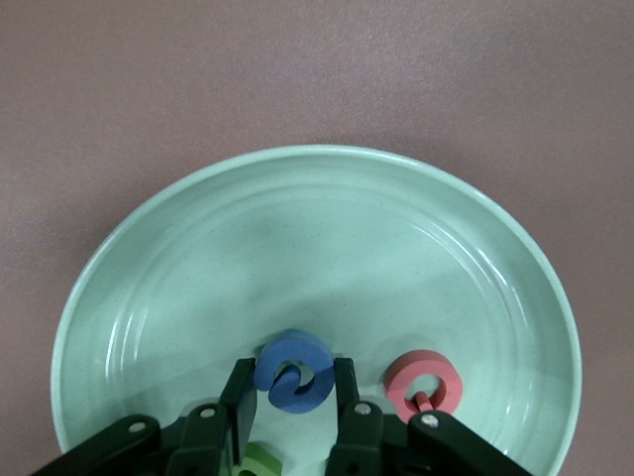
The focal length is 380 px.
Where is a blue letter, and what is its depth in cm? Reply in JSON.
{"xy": [292, 371], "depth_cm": 14.8}
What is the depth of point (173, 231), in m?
0.14
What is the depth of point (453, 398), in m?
0.16
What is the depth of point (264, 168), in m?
0.13
